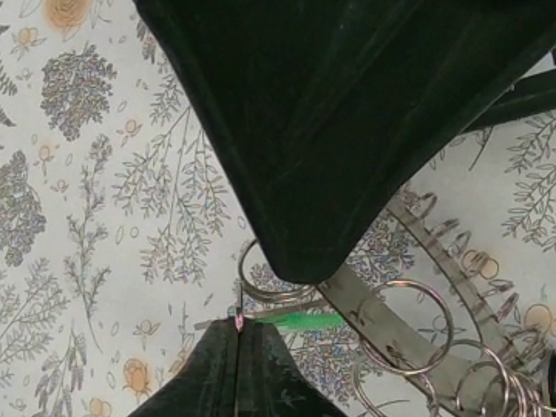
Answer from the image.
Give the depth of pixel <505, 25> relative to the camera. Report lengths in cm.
Around 10.3 cm.
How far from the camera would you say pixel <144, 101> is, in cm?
38.8 cm.
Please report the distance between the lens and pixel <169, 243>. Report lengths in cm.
37.4 cm from the camera.
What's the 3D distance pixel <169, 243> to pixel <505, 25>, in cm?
Best guess: 29.2 cm.
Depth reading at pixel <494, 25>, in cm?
Its depth is about 10.3 cm.
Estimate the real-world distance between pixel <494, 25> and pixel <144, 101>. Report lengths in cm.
Roughly 30.8 cm.
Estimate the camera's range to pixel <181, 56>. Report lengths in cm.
Roughly 9.6 cm.
